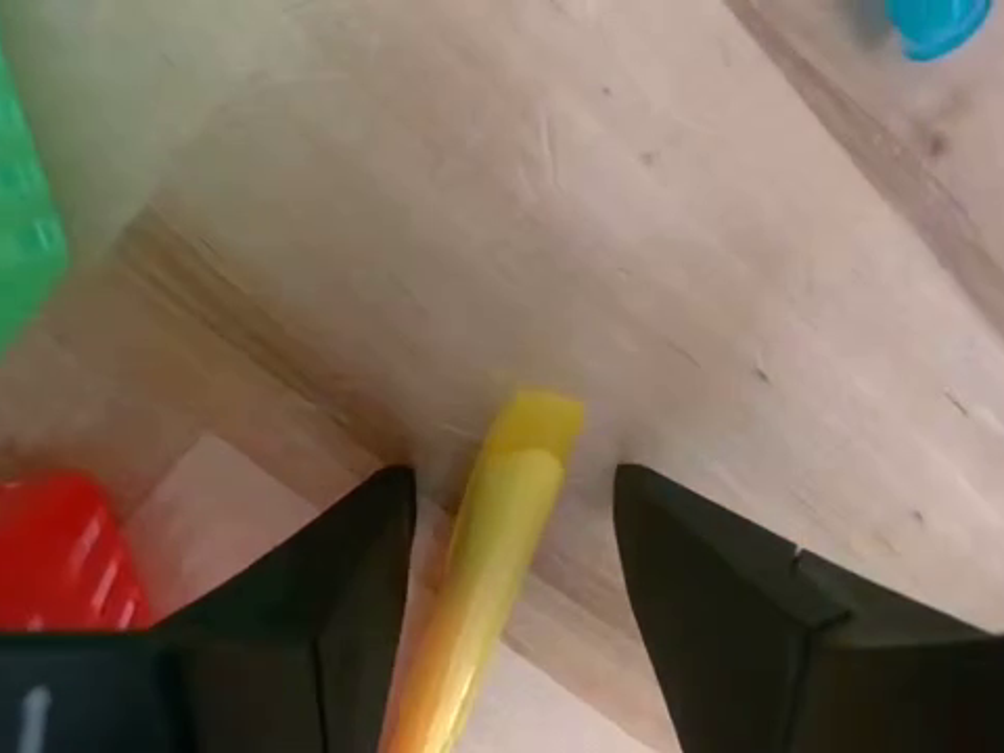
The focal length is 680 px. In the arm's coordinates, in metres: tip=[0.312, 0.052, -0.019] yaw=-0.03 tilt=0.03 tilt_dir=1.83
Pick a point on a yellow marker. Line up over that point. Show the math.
Yellow marker: pixel (494, 532)
Spot straight below the gripper: (518, 500)
Error right in the picture ≈ -0.004 m
Error up in the picture ≈ -0.001 m
Picture right, in the arm's axes = (cos(yaw), sin(yaw)) = (cos(-0.03), sin(-0.03)) = (1.000, -0.030)
Picture up, in the arm's axes = (-sin(yaw), cos(yaw)) = (0.030, 1.000)
Move = error right × picture right + error up × picture up = -0.004 × (1.000, -0.030) + (-0.001) × (0.030, 1.000) = (-0.004, -0.001) m
Goal = tip + move = (0.312, 0.052) + (-0.004, -0.001) = (0.308, 0.051) m
Distance to move = √((-0.004)² + (-0.001)²) = 0.004 m
Already lined up (within 0.02 m)? 0.004 < 0.02, so yes
